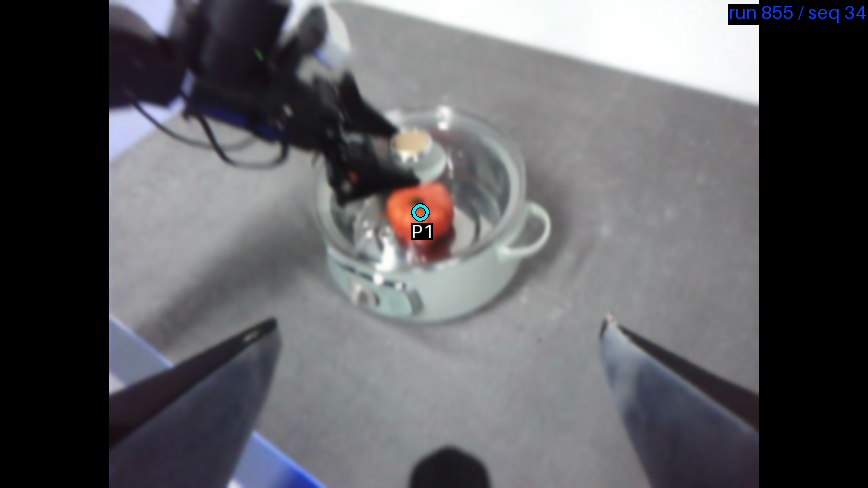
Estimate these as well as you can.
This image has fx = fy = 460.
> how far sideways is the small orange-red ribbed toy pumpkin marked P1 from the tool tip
Something like 1 inch left.
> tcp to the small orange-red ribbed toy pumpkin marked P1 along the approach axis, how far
Approximately 15 inches.
